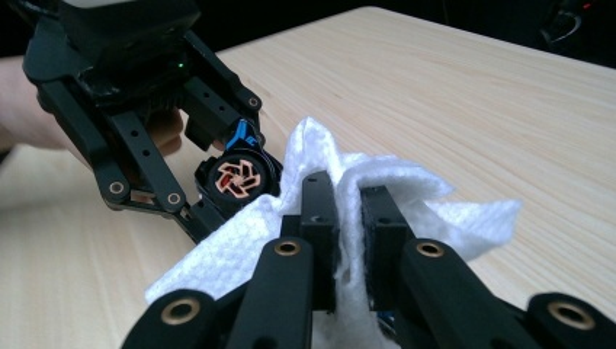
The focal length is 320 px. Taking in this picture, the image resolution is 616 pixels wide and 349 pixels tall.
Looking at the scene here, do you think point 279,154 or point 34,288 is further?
point 279,154

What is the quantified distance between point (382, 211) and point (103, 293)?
7.85 inches

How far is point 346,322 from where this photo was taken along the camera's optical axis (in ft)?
0.263

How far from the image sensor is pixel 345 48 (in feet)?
1.470

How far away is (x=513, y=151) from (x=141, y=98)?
0.275 m

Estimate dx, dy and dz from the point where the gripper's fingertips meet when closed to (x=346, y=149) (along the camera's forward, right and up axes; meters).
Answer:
(0.170, 0.026, 0.029)

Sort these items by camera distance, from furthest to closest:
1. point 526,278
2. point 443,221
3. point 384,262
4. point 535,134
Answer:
1. point 535,134
2. point 526,278
3. point 443,221
4. point 384,262

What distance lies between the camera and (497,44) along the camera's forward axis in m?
0.418

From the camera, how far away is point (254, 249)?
95 mm

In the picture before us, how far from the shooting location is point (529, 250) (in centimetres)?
19.5

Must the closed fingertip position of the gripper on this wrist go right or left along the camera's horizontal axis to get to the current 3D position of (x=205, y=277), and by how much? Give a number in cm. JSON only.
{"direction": "left", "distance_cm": 3.9}

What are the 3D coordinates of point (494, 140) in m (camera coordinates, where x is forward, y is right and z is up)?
(0.274, 0.163, 0.030)

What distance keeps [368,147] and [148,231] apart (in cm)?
19.0

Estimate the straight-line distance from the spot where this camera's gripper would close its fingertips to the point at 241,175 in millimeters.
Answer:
53

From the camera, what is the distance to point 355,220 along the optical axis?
88 millimetres

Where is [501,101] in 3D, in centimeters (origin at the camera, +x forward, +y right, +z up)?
(31.8, 19.7, 7.4)

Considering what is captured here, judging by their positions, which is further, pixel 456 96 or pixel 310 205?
pixel 456 96

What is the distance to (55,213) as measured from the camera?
25.3cm

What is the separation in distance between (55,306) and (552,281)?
29.7 cm

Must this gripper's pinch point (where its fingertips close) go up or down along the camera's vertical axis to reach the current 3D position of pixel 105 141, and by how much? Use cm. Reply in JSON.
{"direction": "up", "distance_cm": 2.0}

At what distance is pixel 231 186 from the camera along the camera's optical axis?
14.6 centimetres

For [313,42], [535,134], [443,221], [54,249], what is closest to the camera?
[443,221]

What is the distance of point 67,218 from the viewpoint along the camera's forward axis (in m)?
0.248

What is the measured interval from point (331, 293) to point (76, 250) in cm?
22.6

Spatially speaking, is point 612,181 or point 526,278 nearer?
point 526,278

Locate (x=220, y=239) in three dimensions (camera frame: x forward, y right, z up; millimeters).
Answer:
(98, -27, -20)
